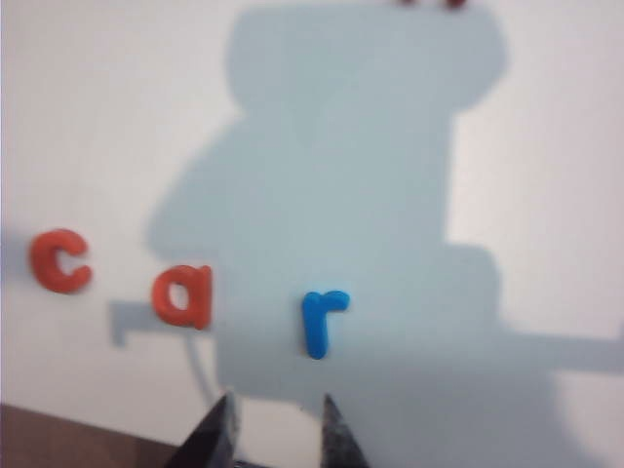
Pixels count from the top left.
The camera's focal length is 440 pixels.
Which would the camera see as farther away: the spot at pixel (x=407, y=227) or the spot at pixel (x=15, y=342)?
the spot at pixel (x=15, y=342)
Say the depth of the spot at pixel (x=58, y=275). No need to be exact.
17 cm
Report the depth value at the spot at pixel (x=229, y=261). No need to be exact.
16 cm
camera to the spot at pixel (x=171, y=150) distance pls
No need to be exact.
15 cm
